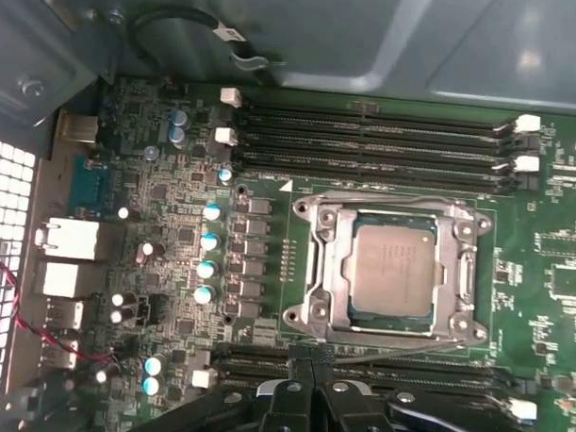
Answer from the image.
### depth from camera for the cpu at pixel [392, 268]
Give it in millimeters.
185 mm

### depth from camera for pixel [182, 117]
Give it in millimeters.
193 mm

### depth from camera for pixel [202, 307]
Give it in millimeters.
192 mm

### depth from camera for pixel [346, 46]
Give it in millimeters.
169 mm

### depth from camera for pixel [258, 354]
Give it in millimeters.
186 mm

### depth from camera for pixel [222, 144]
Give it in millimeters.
192 mm

